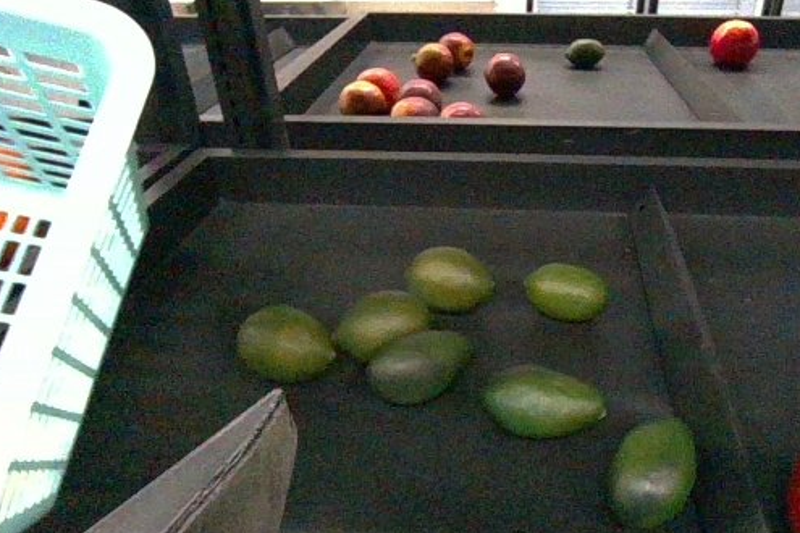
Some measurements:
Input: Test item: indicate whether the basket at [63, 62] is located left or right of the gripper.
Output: left
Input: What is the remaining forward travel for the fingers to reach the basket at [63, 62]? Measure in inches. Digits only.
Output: 11.0
